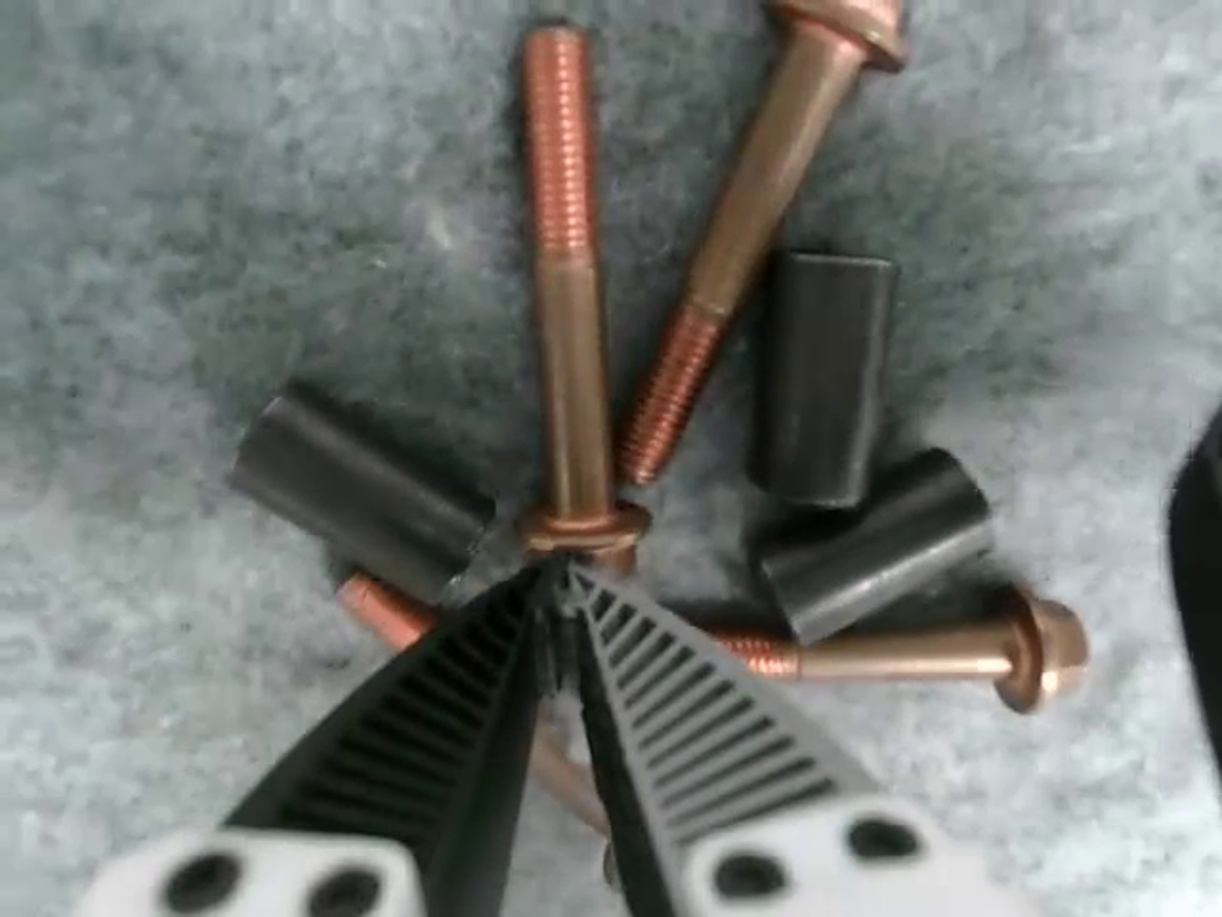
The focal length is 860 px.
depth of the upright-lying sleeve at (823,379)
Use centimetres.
11.9 centimetres

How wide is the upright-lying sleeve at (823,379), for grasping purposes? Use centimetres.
1.7 centimetres

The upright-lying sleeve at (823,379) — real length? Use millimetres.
35 millimetres

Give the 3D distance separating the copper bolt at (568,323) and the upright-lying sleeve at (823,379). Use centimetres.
3.6 centimetres

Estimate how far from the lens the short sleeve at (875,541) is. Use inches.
5.1 inches

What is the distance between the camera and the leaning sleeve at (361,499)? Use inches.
4.9 inches

